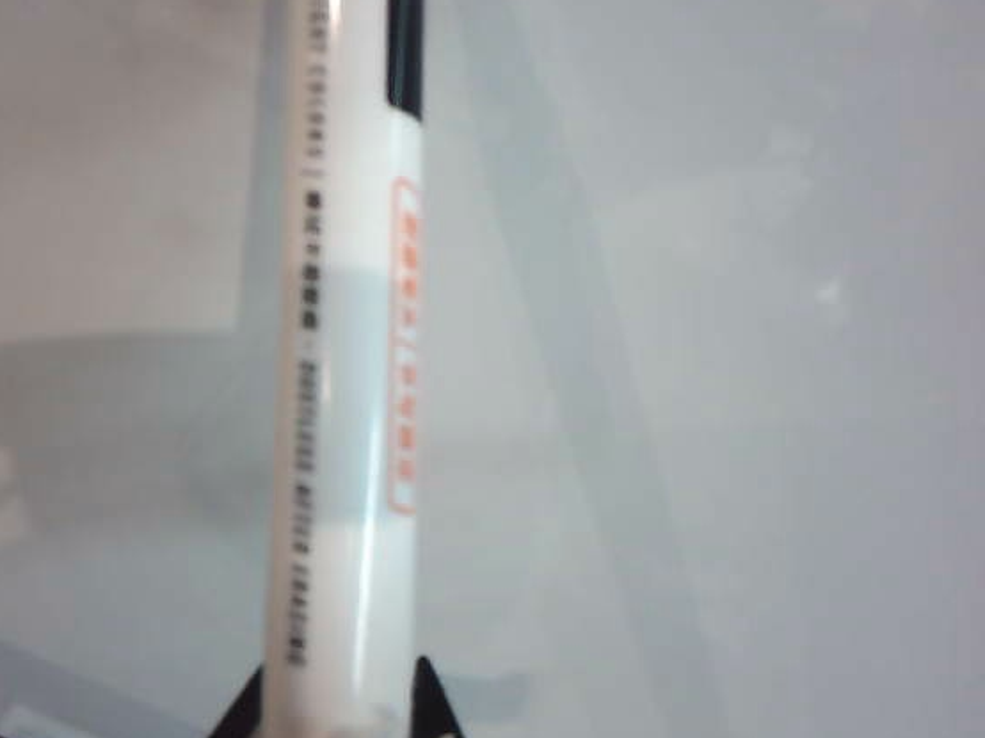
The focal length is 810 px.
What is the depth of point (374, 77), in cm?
8.7
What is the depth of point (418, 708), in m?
0.088
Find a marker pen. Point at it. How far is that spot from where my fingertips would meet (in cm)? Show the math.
Where the fingertips would meet: at (350, 673), depth ≈ 9.6 cm
Marker pen: at (342, 530), depth ≈ 8.2 cm
Ahead = object depth − fingertip depth = 8.2 − 9.6 = -1.4 cm
Right of the fingertips ≈ 0.0 cm
Down from the fingertips ≈ -2.0 cm
Total distance = √(ahead² + right² + down²) = √((-1.4)² + 0.0² + (-2.0)²) = 2.4 cm
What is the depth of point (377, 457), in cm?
8.4
